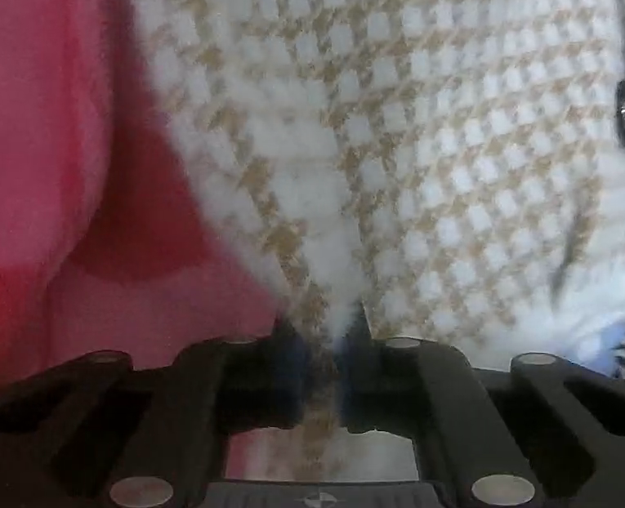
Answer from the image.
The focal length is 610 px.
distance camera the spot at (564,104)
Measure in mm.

About 190 millimetres.

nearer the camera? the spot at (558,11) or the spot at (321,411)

The spot at (321,411).

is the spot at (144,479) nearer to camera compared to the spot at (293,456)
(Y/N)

Y.

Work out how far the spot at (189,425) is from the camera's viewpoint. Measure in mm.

About 80 millimetres.

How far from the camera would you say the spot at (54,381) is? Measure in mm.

About 90 millimetres.

